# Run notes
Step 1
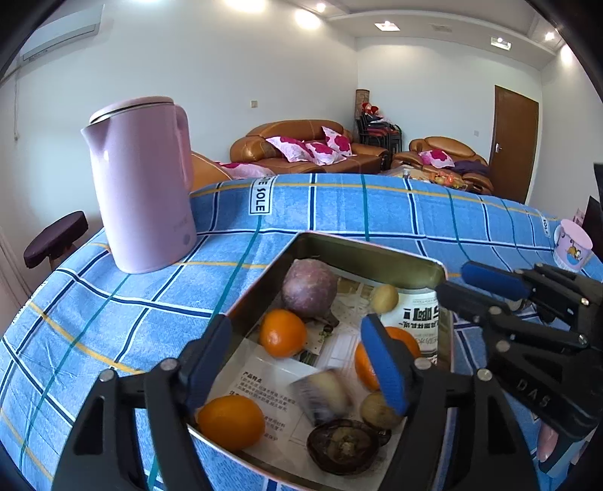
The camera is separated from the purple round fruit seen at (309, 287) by 17 cm.
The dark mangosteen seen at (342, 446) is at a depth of 9 cm.
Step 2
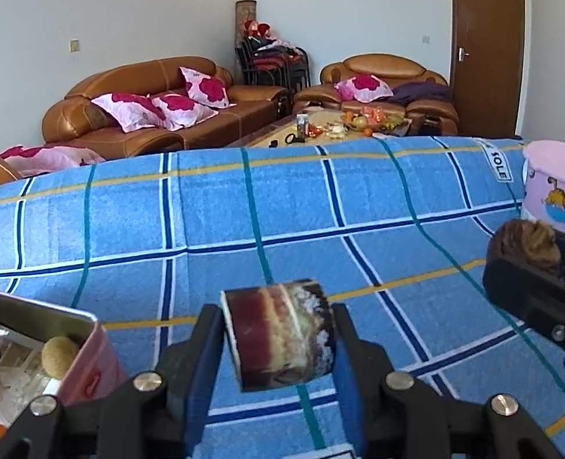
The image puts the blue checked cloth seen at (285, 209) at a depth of 33 cm.
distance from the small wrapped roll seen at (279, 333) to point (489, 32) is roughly 440 cm
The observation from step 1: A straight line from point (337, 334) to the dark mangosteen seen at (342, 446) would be 10 cm long.
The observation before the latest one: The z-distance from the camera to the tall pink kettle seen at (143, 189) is 22 cm.
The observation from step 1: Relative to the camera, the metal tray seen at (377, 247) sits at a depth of 21 cm.
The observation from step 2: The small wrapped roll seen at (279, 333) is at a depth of 10 cm.
